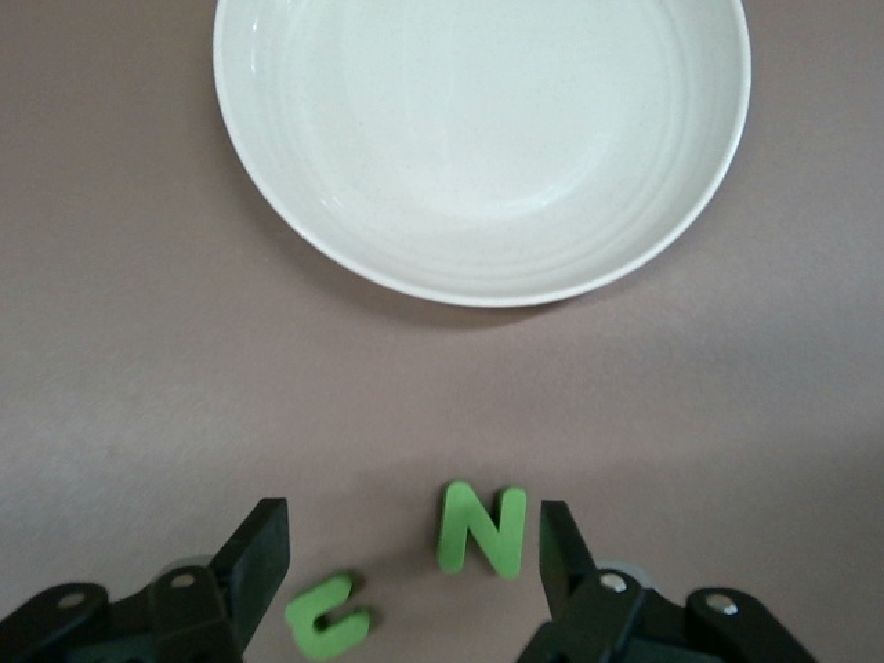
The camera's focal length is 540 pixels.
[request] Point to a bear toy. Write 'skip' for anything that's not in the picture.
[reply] skip
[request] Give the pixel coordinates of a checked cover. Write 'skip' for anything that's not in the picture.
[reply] skip
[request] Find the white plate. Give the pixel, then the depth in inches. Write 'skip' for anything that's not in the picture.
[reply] (346, 263), 7 inches
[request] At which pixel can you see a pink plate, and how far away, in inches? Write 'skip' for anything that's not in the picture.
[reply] skip
